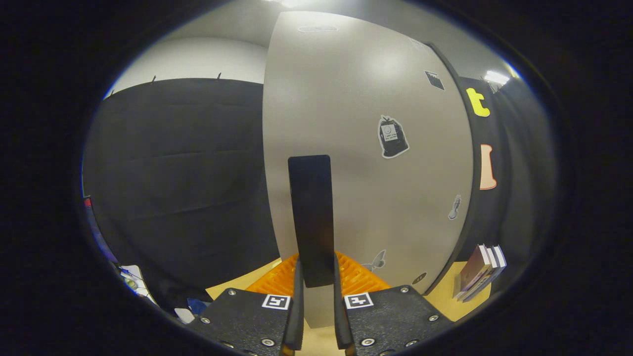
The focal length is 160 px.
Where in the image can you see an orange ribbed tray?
(358, 279)

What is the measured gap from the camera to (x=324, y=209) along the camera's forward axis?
0.379ft

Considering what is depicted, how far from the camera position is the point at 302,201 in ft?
0.374

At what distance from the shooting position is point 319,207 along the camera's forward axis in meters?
0.115

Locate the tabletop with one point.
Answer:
(445, 296)
